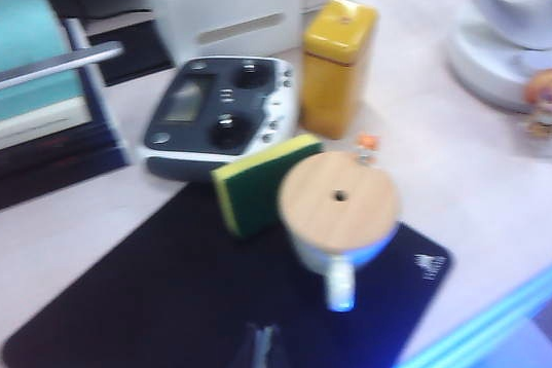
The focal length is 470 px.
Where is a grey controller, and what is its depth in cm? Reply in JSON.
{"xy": [222, 111], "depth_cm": 50.2}
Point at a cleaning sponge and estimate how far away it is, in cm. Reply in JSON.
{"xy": [263, 183], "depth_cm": 43.8}
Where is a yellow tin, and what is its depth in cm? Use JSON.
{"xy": [337, 66], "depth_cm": 47.2}
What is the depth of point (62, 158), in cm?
48.2
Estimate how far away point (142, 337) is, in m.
0.40
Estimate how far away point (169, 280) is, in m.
0.43
